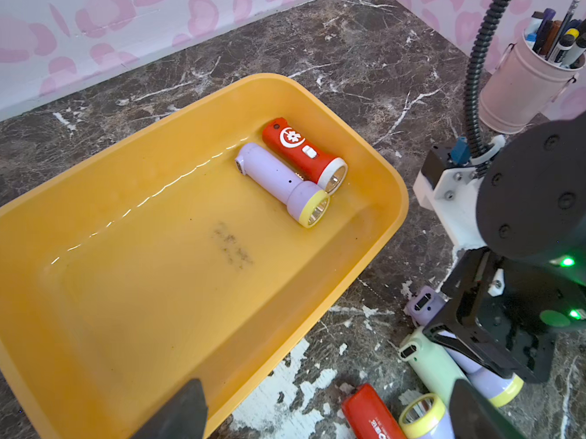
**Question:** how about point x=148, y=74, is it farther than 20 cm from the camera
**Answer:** Yes

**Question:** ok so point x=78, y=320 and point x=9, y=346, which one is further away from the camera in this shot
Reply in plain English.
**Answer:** Point x=78, y=320 sits farther back.

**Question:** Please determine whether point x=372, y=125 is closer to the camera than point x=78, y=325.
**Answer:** No

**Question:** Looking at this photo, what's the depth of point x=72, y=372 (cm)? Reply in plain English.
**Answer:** It's about 28.0 cm away.

